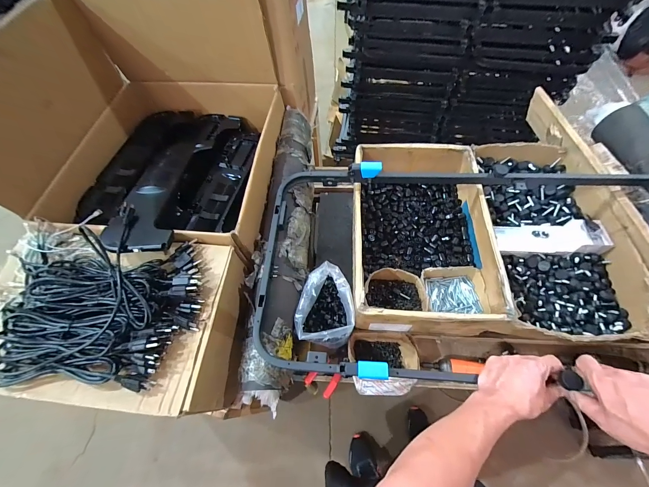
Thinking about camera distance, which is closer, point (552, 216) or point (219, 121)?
point (552, 216)

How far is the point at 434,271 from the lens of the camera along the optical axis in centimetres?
75.2

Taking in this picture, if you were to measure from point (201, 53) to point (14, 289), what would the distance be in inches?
31.09

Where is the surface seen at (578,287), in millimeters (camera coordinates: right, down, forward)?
(656, 114, 717)

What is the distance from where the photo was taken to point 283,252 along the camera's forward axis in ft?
2.25

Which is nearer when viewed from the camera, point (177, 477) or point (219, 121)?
point (219, 121)

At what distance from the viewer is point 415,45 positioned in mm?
1246

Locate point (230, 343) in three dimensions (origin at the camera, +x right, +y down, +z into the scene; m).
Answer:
(-0.218, 0.232, 0.644)

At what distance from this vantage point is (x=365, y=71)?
1.35 m

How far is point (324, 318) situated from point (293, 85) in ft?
2.44

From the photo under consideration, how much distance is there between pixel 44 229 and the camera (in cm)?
65.3

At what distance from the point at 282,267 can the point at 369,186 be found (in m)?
0.44

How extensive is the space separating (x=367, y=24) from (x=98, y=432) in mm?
2234

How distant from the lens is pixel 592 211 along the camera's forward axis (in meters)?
0.78

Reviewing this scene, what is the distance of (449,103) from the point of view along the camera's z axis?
1383 mm

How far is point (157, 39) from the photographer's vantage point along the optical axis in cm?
81.9

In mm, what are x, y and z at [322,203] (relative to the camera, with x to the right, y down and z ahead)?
(-7, -143, 1003)

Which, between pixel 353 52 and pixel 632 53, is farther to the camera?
pixel 353 52

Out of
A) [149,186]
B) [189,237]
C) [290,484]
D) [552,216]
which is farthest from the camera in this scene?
[290,484]

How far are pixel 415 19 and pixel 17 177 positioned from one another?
1444 millimetres

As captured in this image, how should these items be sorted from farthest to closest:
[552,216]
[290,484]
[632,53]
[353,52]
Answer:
1. [353,52]
2. [290,484]
3. [632,53]
4. [552,216]

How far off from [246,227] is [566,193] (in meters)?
0.94

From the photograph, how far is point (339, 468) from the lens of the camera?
87.8cm
